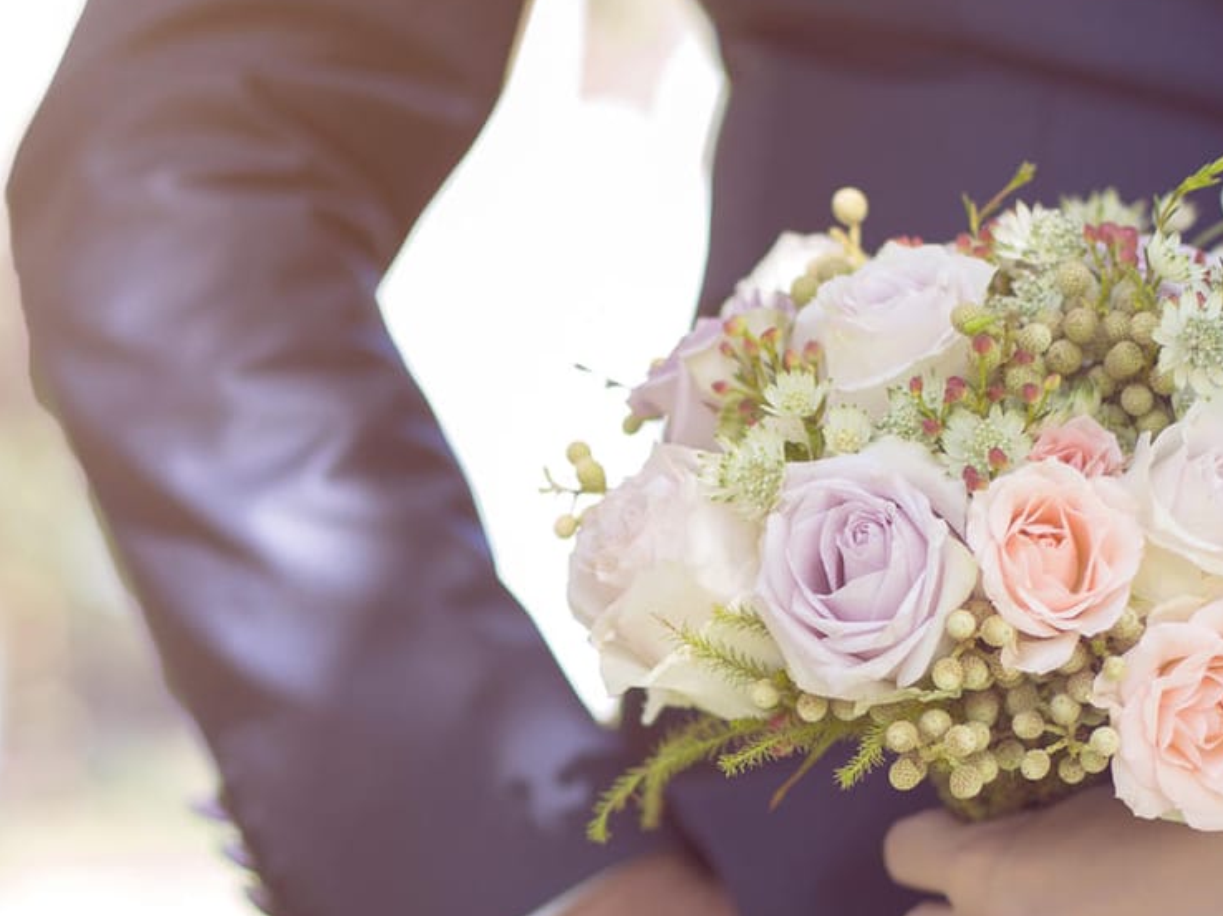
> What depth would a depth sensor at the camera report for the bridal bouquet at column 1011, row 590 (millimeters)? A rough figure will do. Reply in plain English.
Roughly 755 millimetres.
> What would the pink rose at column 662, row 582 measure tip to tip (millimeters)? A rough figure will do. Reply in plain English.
It's 57 millimetres long.
